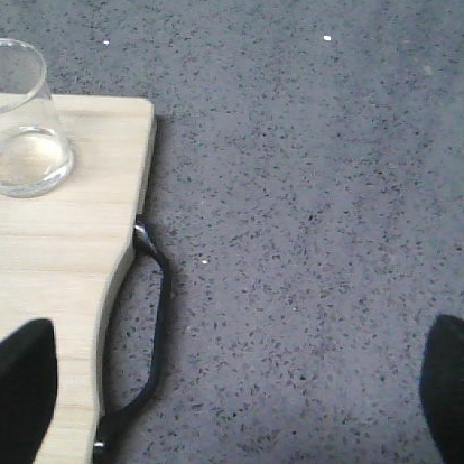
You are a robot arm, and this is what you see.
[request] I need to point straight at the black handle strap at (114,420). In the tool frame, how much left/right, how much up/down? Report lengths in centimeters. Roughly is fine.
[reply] 5 cm left / 8 cm down
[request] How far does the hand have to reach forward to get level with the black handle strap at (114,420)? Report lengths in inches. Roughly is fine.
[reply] 3 in
